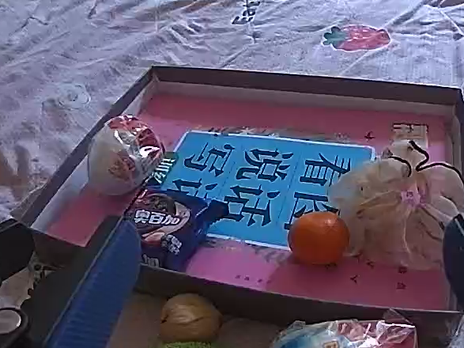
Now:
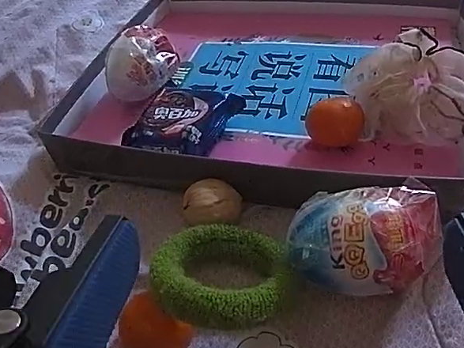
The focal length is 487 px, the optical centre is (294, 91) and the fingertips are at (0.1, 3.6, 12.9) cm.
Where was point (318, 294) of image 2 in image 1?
out of view
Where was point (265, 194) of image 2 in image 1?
[245, 308]
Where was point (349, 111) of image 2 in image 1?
[333, 230]
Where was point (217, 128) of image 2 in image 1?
[199, 235]
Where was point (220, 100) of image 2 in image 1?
[202, 208]
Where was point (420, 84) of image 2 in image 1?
[408, 200]
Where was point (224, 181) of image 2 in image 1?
[202, 296]
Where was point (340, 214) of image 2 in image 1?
out of view
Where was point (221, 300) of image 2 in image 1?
out of view
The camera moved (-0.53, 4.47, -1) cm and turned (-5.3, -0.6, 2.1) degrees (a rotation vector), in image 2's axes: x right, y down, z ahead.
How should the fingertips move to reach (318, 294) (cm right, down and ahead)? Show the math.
In image 1: out of view, so can't triangulate
Estimated depth ≈ 24.4 cm
Right of the camera ≈ 1.3 cm
Down from the camera ≈ 10.8 cm
Offset = (right, down, depth) − fingertips = (1.3, 10.8, 24.4) − (0.1, 3.6, 12.9) = (1.2, 7.2, 11.5) cm
Between the fingers? no
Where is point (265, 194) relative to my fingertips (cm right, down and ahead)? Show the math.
In image 1: (245, 308)
Lens distortion: too large to triangulate
Estimated depth ≈ 29.0 cm
Right of the camera = (x − centre x) × depth ÷ focal length = (265 − 294) × 29.0 ÷ 487 = -1.7 cm
Down from the camera = (y − centre y) × depth ÷ focal length = (194 − 91) × 29.0 ÷ 487 = 6.1 cm
Offset = (right, down, depth) − fingertips = (-1.7, 6.1, 29.0) − (0.1, 3.6, 12.9) = (-1.8, 2.5, 16.1) cm
Between the fingers? no
